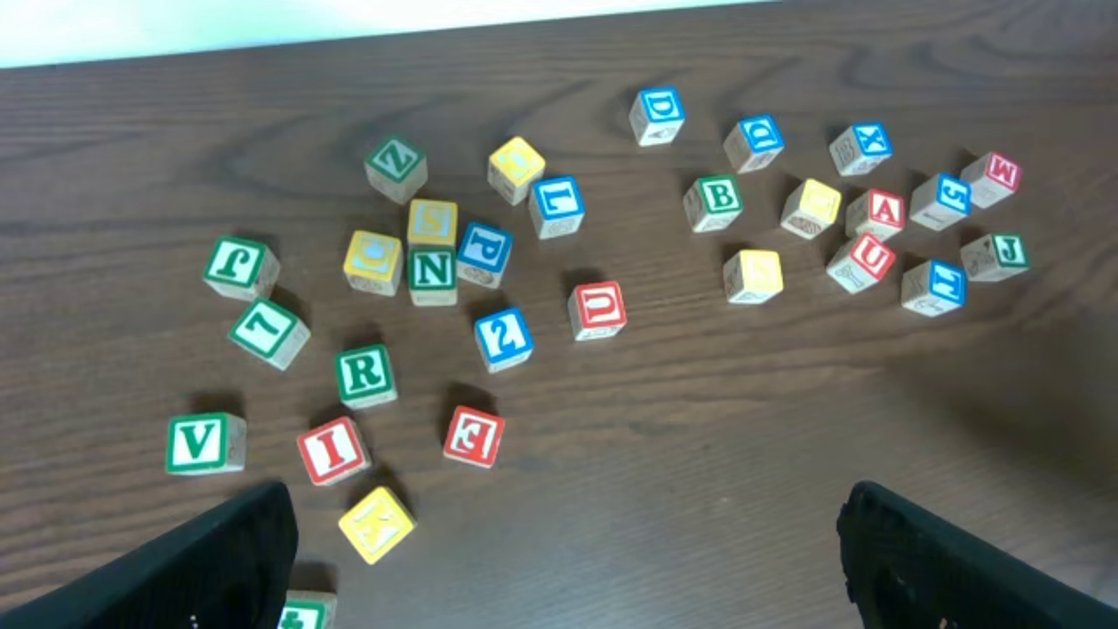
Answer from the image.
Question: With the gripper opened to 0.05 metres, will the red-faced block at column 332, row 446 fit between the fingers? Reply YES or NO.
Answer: YES

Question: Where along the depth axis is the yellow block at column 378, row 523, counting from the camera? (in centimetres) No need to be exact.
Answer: ~31 centimetres

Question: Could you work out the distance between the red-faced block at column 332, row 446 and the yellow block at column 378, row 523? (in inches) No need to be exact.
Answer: ~2 inches

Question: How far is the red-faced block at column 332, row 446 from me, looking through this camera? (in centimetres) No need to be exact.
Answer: ~32 centimetres

